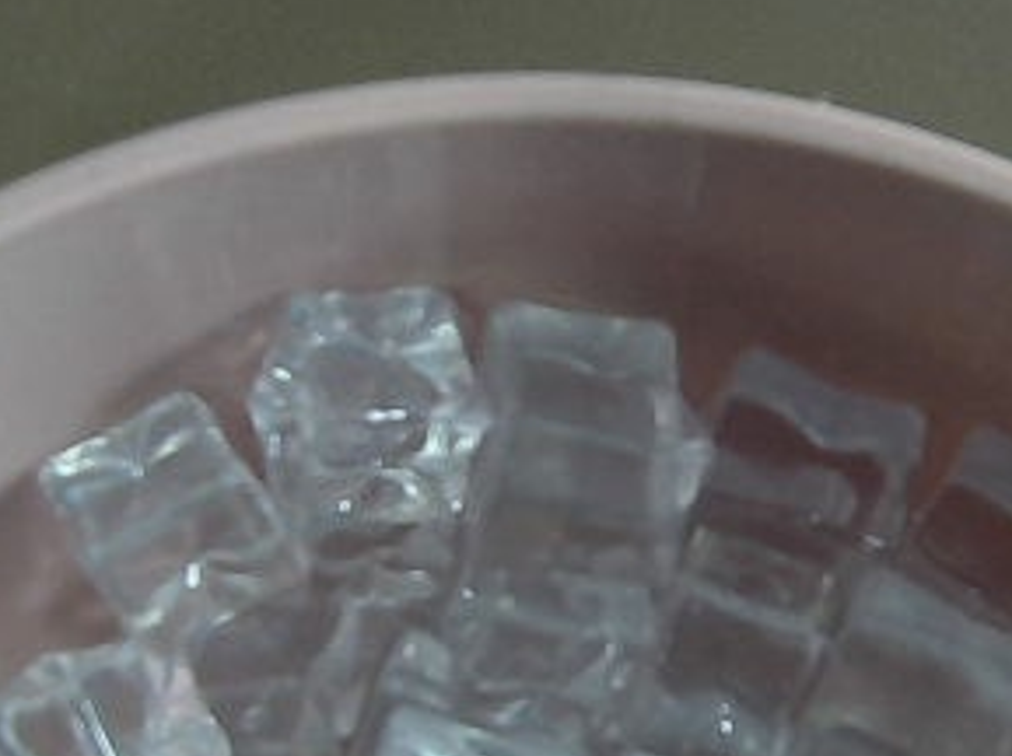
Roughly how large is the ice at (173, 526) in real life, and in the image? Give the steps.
True size ≈ 2.2 cm
Opposite edges: (118, 425), (219, 609)
Size in the image = √((219 − 118)² + (609 − 425)²) = 210 px
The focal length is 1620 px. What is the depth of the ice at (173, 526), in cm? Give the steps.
Depth = focal length × true size ÷ size in the image = 1620 × 2.2 ÷ 210 = 17.0 cm
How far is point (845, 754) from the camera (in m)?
0.172
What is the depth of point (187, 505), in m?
0.170
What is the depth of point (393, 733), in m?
0.171
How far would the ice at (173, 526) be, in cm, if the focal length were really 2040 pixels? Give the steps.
Depth = focal length × true size ÷ size in the image = 2040 × 2.2 ÷ 210 = 21.4 cm
